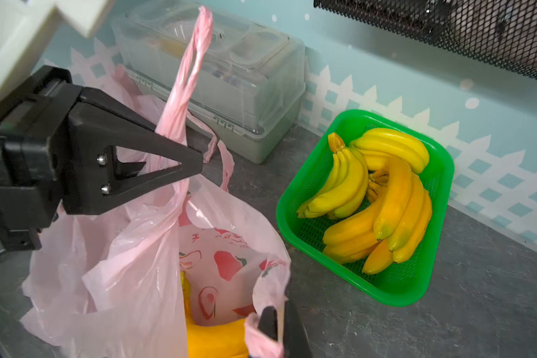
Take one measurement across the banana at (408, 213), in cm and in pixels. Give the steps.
Actual size ~ 13.2 cm
Opposite edges: (394, 250), (421, 182)
Apparent size = sqrt((421 - 394)**2 + (250 - 182)**2) = 73 px
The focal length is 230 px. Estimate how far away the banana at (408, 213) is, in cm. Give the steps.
Depth = focal length * actual size / apparent size = 230 * 13.2 / 73 = 41.6 cm
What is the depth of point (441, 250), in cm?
50.1
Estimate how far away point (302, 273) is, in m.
0.46
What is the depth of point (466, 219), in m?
0.55
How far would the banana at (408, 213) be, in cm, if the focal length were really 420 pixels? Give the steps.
Depth = focal length * actual size / apparent size = 420 * 13.2 / 73 = 75.9 cm
